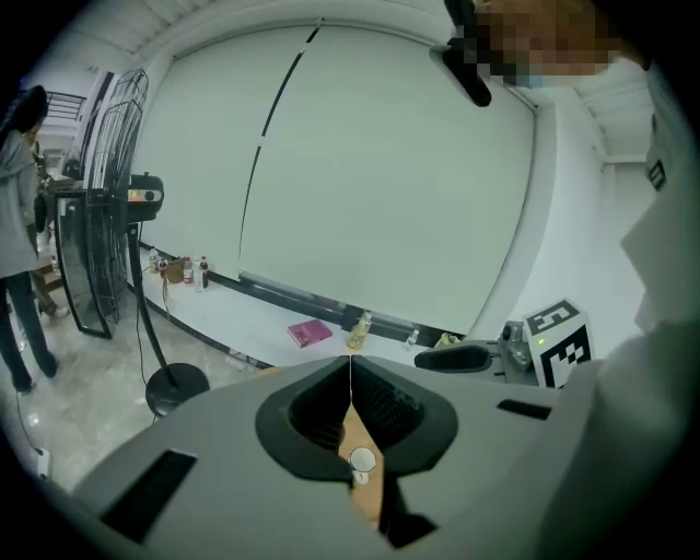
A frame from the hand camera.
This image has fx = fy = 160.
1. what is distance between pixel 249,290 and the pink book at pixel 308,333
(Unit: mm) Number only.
573
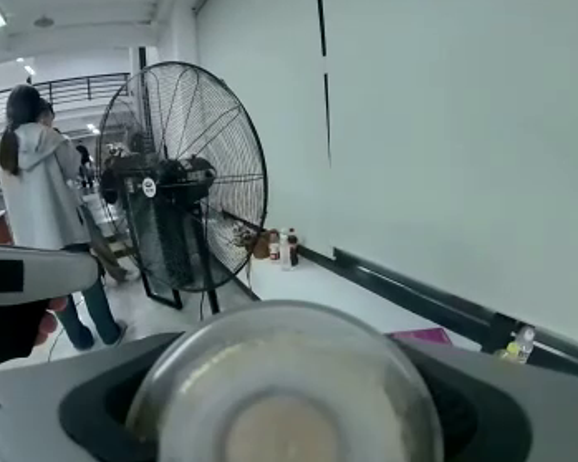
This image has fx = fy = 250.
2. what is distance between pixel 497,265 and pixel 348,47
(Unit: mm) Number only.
949
